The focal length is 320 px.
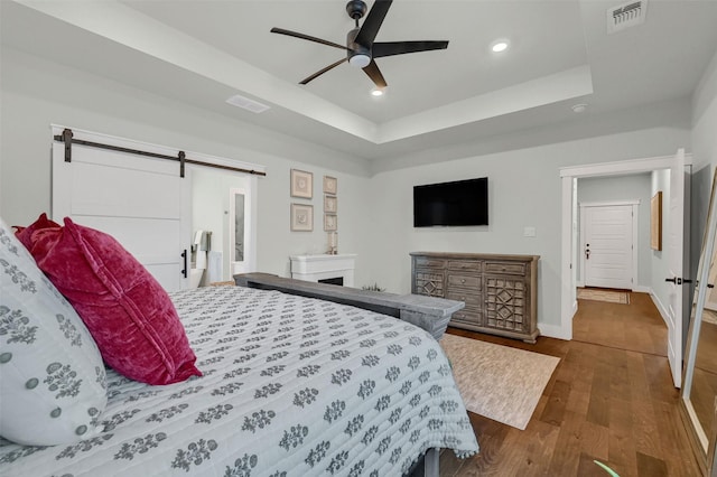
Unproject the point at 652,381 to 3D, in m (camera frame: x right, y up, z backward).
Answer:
(2.47, -1.20, -2.68)

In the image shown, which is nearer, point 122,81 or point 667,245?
point 122,81

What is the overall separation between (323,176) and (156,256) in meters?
2.51

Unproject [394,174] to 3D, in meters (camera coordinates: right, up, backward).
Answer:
(0.61, 1.09, -5.39)

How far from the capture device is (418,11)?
2.45 meters

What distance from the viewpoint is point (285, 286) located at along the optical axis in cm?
233

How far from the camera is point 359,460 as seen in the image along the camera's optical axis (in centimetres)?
98

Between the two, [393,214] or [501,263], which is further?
[393,214]

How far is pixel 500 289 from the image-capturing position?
3881mm

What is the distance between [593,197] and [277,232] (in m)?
7.35

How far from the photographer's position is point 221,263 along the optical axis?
20.2 feet

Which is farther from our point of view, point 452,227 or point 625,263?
point 625,263

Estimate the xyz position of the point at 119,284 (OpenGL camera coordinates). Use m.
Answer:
(-0.65, -0.13, -0.87)

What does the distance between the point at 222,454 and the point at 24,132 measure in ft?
10.6

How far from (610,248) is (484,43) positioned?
6.68m

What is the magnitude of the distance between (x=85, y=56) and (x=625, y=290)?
9.54 meters

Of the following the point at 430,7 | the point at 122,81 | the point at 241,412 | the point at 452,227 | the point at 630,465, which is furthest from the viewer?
the point at 452,227

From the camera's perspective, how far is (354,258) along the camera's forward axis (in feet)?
16.6

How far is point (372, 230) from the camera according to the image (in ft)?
18.6

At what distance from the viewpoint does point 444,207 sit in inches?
186

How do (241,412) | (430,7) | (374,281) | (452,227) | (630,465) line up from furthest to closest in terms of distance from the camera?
(374,281) > (452,227) > (430,7) > (630,465) > (241,412)

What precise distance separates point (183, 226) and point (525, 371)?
3.65m

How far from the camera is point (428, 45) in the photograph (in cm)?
233
